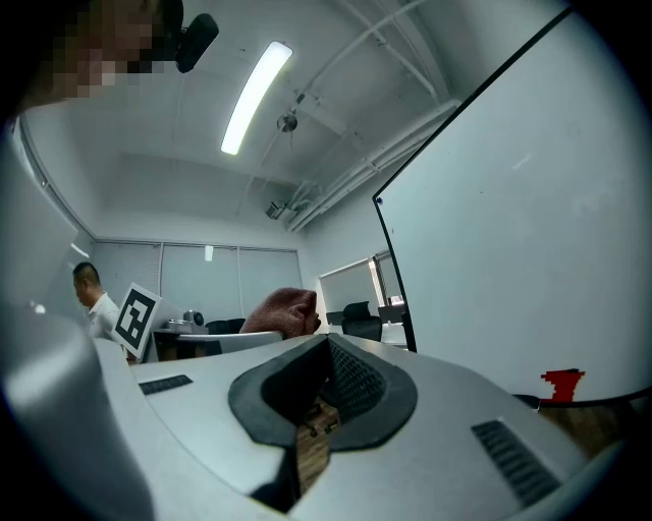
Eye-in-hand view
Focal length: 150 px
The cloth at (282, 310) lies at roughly 0.174 m from the camera.
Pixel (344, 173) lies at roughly 2.040 m from the camera.
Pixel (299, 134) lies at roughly 1.949 m from the camera.
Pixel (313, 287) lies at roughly 3.108 m from the camera.
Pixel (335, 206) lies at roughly 2.793 m from the camera.
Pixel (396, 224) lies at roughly 0.619 m from the camera.
